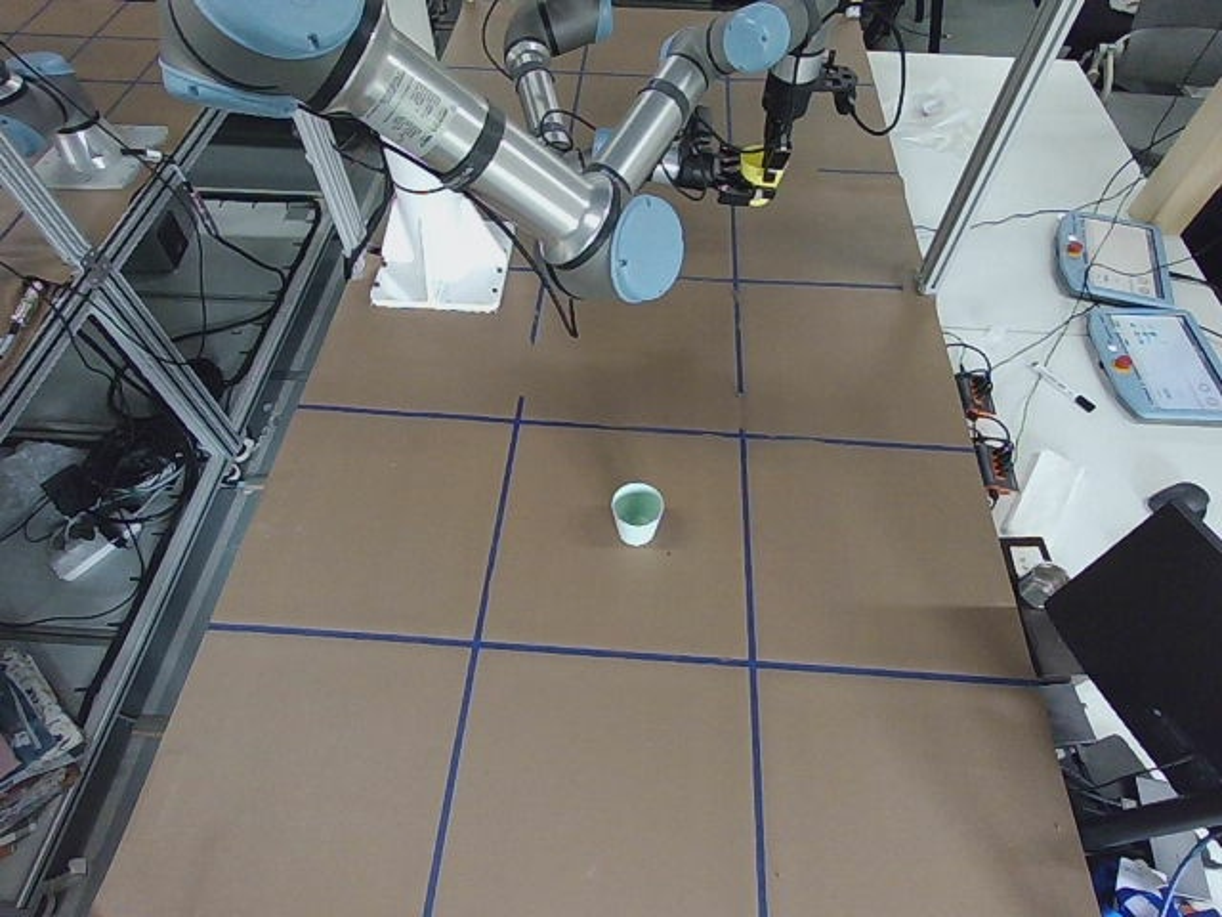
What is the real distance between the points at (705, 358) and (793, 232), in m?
0.438
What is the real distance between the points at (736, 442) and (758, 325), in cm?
29.3
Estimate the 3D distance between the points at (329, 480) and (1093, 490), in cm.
136.2
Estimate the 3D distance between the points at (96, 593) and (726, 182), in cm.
185.7
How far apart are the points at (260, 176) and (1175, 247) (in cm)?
328.7
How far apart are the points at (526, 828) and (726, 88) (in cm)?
181.1
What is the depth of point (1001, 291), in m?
1.604
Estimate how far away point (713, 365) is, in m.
1.331
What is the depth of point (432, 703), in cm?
97.4
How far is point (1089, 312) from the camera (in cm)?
154.1
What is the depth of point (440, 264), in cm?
139.3
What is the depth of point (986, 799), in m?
0.906
